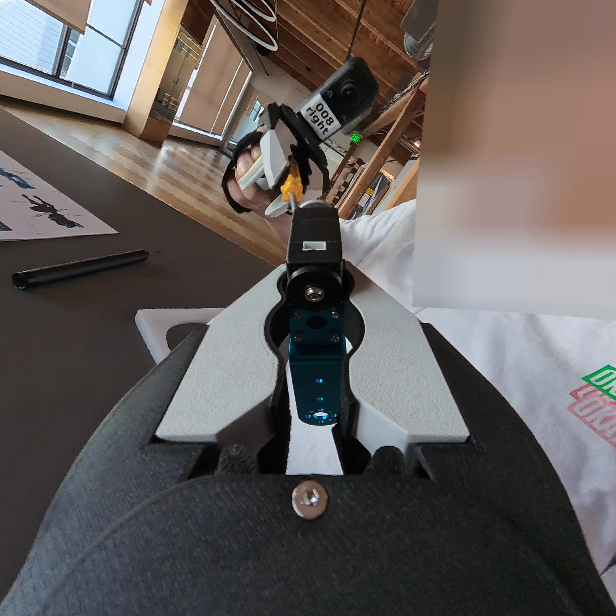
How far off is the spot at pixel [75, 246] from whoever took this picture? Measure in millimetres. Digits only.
374
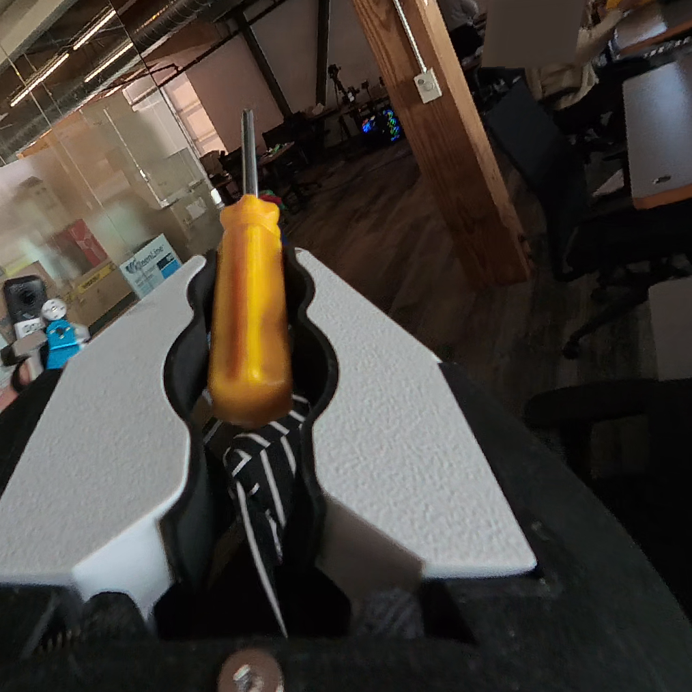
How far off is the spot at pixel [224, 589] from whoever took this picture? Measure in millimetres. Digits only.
1312
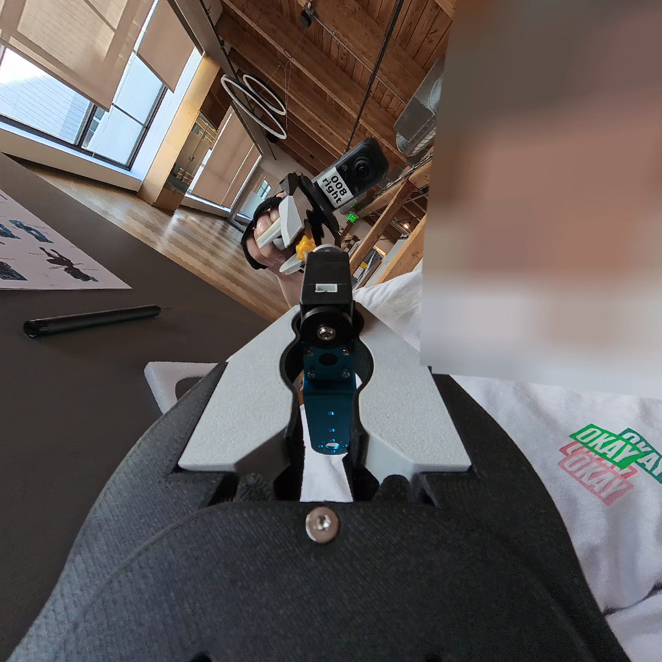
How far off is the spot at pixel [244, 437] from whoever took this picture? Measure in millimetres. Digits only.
70
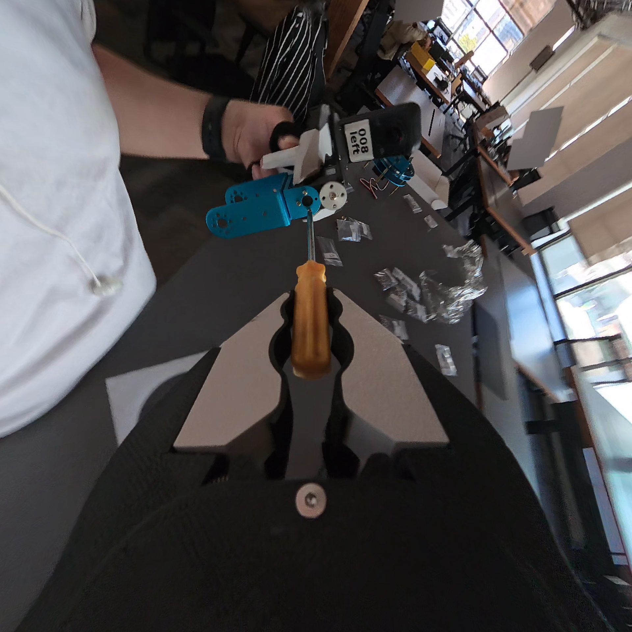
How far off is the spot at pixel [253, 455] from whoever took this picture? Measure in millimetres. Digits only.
68
